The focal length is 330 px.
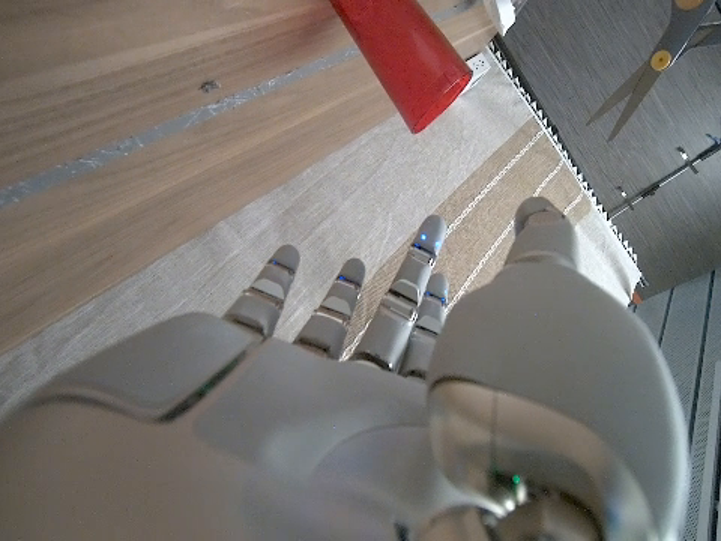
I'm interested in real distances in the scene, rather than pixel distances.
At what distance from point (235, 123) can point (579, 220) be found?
968 mm

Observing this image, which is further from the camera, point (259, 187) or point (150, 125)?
point (259, 187)

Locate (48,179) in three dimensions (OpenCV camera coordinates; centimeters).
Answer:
(-22.1, -6.0, 28.6)

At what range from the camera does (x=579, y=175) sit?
3.266 ft

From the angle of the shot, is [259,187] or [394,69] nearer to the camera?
[394,69]

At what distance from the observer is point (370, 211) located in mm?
689

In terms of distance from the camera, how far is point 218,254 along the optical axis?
567 mm

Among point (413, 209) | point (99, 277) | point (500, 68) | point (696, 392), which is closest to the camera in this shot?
point (99, 277)

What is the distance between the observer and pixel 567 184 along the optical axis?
95.8 cm

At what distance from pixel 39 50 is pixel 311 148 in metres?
0.407

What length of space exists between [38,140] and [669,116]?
2.106 metres

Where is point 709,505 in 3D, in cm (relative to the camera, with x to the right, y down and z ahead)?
(113.7, 71.1, 89.8)

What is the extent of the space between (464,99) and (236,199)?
67.1cm

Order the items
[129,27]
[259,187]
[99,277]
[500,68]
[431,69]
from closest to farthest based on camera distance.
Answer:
[129,27] → [431,69] → [99,277] → [259,187] → [500,68]

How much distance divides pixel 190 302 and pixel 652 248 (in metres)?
2.204

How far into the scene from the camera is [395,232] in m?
0.697

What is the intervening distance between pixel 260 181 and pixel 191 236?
127 mm

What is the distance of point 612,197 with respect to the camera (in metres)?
1.645

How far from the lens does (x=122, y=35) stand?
0.758ft

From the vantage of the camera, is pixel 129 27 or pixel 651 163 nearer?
pixel 129 27

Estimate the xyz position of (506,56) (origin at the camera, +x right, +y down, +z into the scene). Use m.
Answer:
(0.464, -0.625, 1.013)

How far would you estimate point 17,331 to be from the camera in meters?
0.430

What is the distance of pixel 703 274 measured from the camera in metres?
1.583
